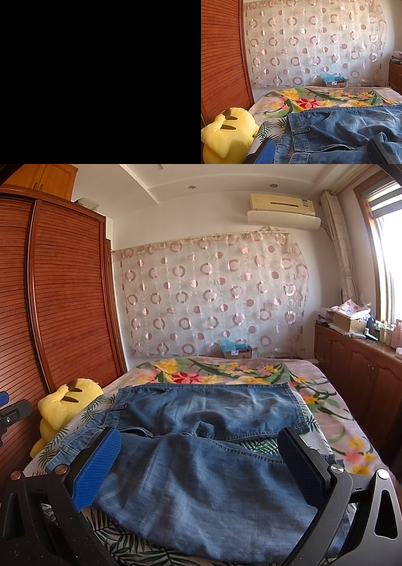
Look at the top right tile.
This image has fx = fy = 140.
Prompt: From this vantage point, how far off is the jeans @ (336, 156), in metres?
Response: Approx. 0.271 metres

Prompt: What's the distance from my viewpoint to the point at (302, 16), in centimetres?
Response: Approx. 196.2 centimetres

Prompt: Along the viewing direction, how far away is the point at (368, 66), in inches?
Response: Approx. 80.1 inches

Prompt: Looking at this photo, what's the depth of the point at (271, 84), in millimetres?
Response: Approx. 2257 millimetres

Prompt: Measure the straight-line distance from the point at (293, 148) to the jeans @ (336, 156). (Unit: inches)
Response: Approx. 5.5 inches

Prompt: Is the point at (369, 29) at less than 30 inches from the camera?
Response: No

